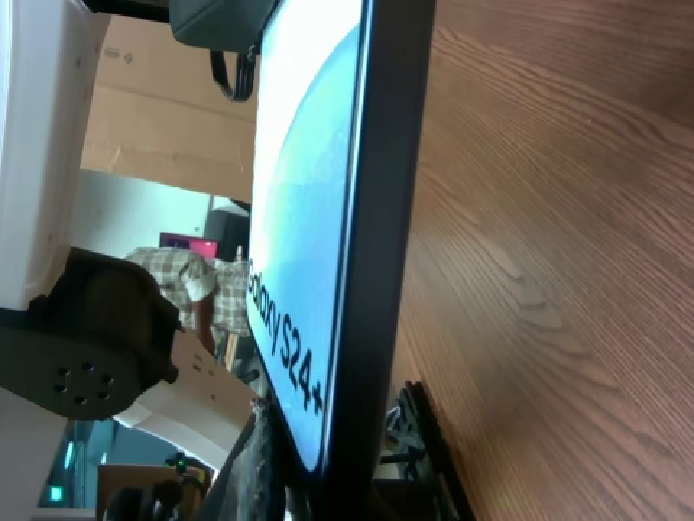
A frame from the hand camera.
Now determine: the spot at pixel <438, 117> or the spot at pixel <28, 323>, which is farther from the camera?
the spot at pixel <438, 117>

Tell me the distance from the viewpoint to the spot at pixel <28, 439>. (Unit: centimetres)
approx. 396.0 centimeters

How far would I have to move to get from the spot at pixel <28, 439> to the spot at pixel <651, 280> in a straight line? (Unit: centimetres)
approx. 500.6 centimeters

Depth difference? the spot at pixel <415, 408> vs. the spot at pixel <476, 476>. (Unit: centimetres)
approx. 9.5 centimeters

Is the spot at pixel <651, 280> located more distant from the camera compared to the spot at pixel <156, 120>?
no

